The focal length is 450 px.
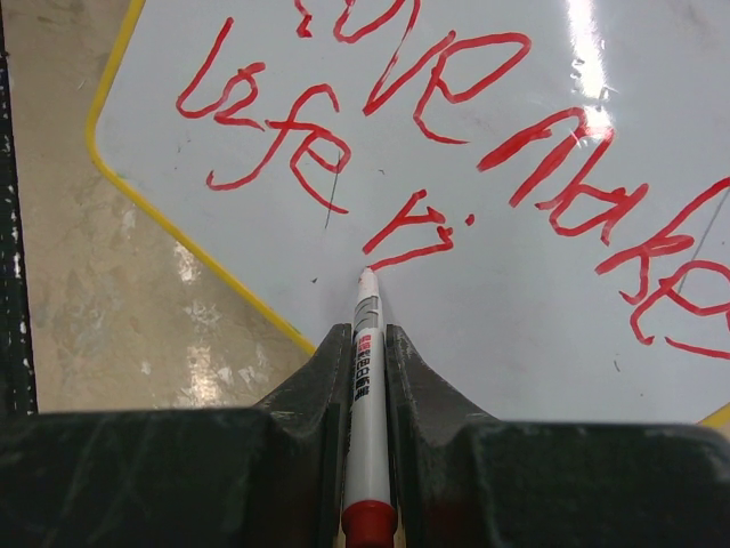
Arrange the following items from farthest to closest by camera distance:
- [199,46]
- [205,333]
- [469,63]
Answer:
[205,333] → [199,46] → [469,63]

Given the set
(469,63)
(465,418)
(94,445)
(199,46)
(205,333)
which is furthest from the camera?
(205,333)

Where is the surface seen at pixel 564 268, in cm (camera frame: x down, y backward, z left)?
(-0.5, -17.3, -7.3)

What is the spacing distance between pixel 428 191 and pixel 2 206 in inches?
12.51

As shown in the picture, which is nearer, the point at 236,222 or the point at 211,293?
the point at 236,222

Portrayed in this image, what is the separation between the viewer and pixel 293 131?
0.174 meters

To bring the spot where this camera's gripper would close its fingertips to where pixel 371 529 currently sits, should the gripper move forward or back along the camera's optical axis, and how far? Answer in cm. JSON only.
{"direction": "back", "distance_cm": 7.6}

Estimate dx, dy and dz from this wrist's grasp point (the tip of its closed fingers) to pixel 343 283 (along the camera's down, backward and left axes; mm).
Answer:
(-17, -46, 12)

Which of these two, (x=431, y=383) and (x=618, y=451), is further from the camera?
(x=431, y=383)

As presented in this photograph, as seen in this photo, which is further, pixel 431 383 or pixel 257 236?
pixel 257 236

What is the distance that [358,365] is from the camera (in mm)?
116

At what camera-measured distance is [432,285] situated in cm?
18.9

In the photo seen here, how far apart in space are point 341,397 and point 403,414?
1.4 cm

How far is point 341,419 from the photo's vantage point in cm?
8.7

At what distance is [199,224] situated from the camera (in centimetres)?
19.8

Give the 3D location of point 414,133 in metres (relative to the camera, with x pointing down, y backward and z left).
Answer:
(-0.056, -0.169, -0.015)

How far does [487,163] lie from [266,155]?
0.285ft

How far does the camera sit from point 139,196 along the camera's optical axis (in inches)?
8.03

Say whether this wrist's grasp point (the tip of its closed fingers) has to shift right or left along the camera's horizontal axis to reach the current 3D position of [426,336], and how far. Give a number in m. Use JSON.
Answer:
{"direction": "right", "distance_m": 0.024}

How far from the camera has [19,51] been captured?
34.0cm

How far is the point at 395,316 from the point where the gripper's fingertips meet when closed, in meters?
0.050

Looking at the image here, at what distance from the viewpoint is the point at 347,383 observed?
0.347 ft

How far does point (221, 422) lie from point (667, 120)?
0.163 meters

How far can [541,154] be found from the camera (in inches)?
6.35

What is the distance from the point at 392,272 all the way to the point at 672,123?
111mm

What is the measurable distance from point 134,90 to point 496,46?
151 millimetres

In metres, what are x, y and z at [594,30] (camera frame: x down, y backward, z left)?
(-0.079, -0.140, -0.070)
